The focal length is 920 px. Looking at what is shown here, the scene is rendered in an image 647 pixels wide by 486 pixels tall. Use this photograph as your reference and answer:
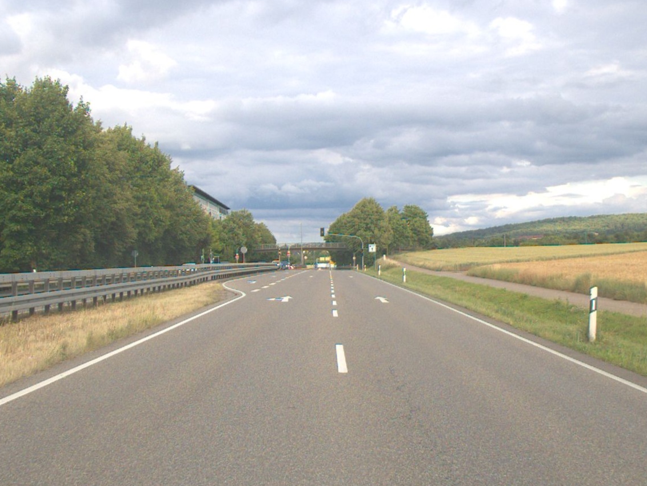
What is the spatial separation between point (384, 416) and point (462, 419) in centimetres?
74

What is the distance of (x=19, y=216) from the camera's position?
185 ft

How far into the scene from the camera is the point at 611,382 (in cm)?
1139

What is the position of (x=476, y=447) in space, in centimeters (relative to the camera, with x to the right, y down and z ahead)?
(124, 158, 748)

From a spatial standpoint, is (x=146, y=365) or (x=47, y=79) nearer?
(x=146, y=365)

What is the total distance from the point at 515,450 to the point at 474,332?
1190 cm

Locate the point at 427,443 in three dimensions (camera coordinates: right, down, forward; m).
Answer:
(0.86, 1.58, 7.62)

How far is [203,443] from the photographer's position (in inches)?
297

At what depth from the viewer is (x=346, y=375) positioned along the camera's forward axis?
12.0 metres

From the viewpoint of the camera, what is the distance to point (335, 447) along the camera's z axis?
7400 mm

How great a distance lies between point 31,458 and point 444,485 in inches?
122

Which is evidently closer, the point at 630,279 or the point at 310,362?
the point at 310,362

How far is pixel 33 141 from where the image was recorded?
189 ft

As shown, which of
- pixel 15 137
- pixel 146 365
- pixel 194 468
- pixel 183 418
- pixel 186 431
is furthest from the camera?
pixel 15 137

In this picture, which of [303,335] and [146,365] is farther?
[303,335]

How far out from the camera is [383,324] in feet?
68.9

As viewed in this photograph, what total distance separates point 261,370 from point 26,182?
47.9 metres

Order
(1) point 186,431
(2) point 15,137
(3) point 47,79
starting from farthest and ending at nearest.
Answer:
(3) point 47,79 > (2) point 15,137 > (1) point 186,431

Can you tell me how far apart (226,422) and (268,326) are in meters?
12.0

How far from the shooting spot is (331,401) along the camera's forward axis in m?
9.86

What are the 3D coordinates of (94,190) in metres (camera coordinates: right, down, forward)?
(-15.24, -3.30, 61.37)

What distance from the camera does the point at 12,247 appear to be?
58.2m

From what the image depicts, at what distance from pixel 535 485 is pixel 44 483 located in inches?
131
